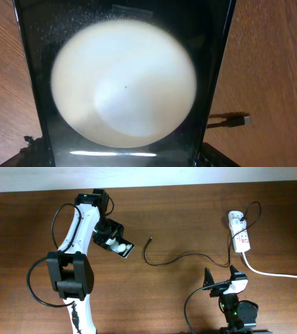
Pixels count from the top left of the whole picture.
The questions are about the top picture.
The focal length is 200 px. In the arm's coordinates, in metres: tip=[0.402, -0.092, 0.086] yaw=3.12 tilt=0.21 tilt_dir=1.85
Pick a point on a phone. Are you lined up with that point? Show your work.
Phone: at (123, 88)
Going straight down, the gripper lands at: (124, 152)
Offset right in the image ~ 0.000 m
Offset up in the image ~ 0.039 m
Image right, in the arm's axes = (cos(yaw), sin(yaw)) = (cos(3.12), sin(3.12)) = (-1.000, 0.022)
Image up, in the arm's axes = (-sin(yaw), cos(yaw)) = (-0.022, -1.000)
Move = offset right * image right + offset up * image up = 0.000 * (-1.000, 0.022) + 0.039 * (-0.022, -1.000) = (-0.001, -0.039) m
Goal = tip + move = (0.402, -0.092) + (-0.001, -0.039) = (0.401, -0.131) m
Length of the move = sqrt((-0.001)**2 + (-0.039)**2) = 0.039 m
Lined up (within 0.02 m)? 0.039 >= 0.02, so no
